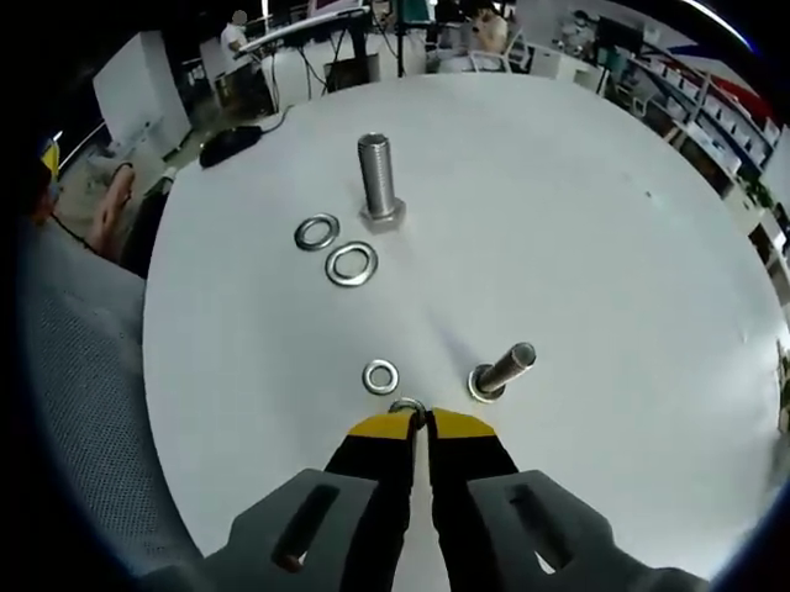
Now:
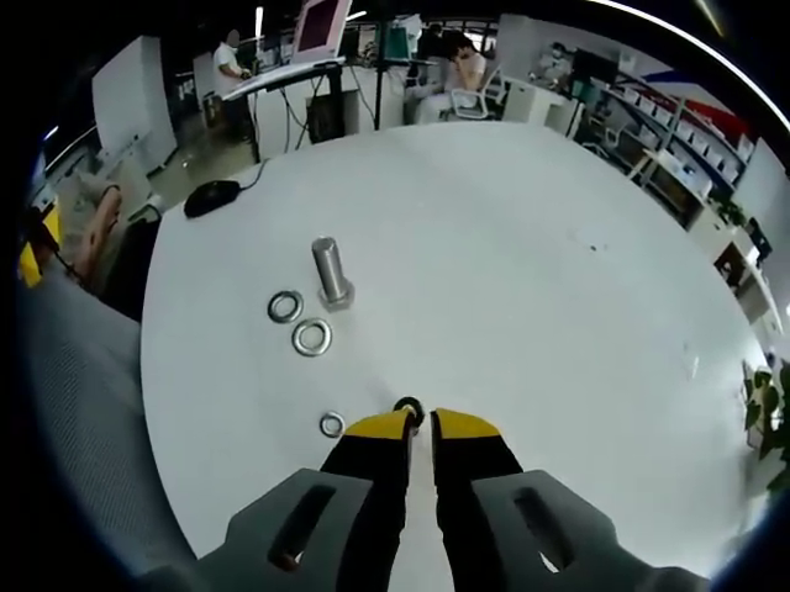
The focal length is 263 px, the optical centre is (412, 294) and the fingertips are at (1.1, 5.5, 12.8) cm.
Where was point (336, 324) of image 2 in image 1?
[382, 247]
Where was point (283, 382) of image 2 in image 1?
[312, 322]
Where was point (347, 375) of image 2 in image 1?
[399, 307]
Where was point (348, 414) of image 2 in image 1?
[399, 362]
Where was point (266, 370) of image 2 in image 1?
[290, 308]
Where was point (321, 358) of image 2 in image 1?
[363, 287]
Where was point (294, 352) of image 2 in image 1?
[329, 282]
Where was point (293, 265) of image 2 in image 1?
[326, 191]
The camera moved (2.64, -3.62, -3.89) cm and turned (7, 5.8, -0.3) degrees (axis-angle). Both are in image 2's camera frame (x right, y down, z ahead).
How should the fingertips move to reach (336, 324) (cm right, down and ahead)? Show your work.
Same point in image 1: (382, 247)
Lens distortion: small
Corrected for the turn = (382, 247) rotated by (-7, -5.8, 0.3) degrees = (355, 279)
Parallax in y = 279 - 324 = -45 px
Pixels from centre = 279 - 294 = -15 px
Depth = (focal length × move down - pixels from centre × move ahead) / parallax = (263 × (-3.62) - (-15) × (-3.89)) / (-45) = (-952.06 - 58.35) / (-45) = -1010.41 / (-45) = 22.5 cm
Right of the camera ≈ -6.7 cm
Down from the camera ≈ 2.7 cm
From the fingertips = (right, down, depth) - fingertips = (-6.7, 2.7, 22.5) - (1.1, 5.5, 12.8) = (-7.8, -2.8, 9.7) cm
Between the fingers? no
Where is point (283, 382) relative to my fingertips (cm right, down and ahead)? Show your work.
Same point in image 1: (312, 322)
Lens distortion: too large to triangulate
Depth ≈ 18.2 cm
Right of the camera ≈ -10.3 cm
Down from the camera ≈ 7.1 cm
From the fingertips = (right, down, depth) - fingertips = (-10.3, 7.1, 18.2) - (1.1, 5.5, 12.8) = (-11.4, 1.6, 5.4) cm
Between the fingers? no
